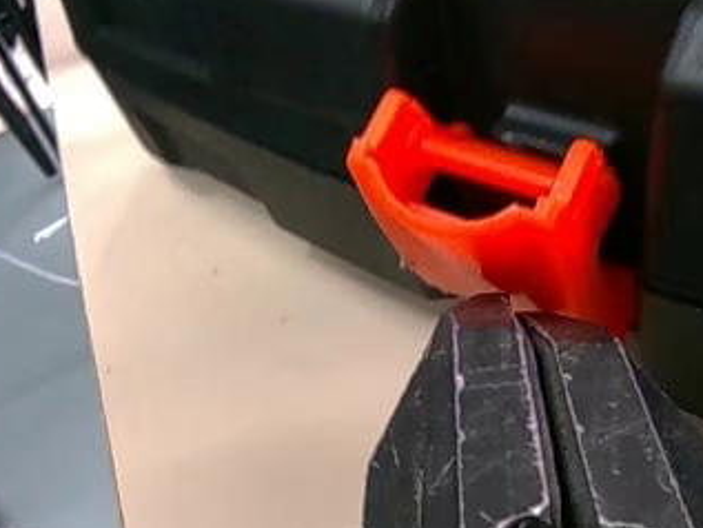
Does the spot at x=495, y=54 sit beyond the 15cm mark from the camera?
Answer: Nope
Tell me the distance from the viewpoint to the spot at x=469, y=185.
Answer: 10.8cm
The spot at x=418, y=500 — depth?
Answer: 6.3cm
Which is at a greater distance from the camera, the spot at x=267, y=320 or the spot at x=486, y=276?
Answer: The spot at x=267, y=320
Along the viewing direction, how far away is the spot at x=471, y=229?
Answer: 9.5cm
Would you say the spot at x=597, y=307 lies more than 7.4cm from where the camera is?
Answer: Yep
